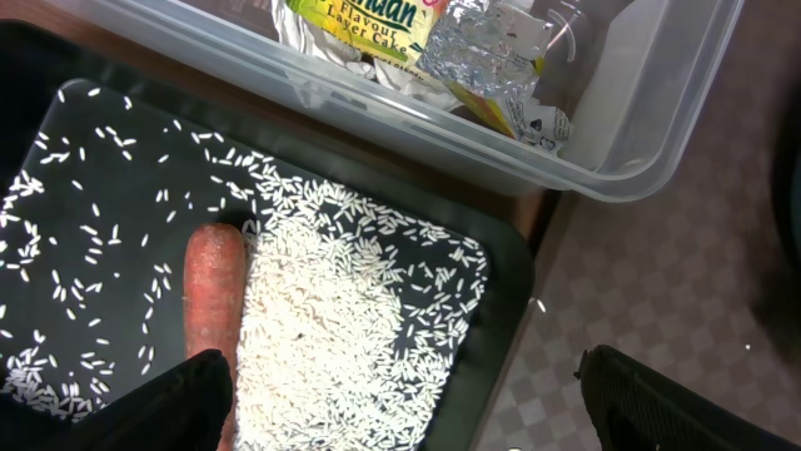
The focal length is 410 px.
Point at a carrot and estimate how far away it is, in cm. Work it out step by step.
Pixel: (215, 248)
Endpoints: (184, 299), (242, 304)
Size in pixels = sqrt((242 - 184)**2 + (304 - 299)**2) = 58 px
Actual size ~ 2.6 cm
Distance from the camera = focal length * actual size / size in pixels = 410 * 2.6 / 58 = 18.4 cm
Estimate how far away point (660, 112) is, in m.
0.135
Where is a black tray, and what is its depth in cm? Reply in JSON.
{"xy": [43, 62], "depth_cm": 20.5}
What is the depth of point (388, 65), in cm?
18.7
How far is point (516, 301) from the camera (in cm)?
21.3
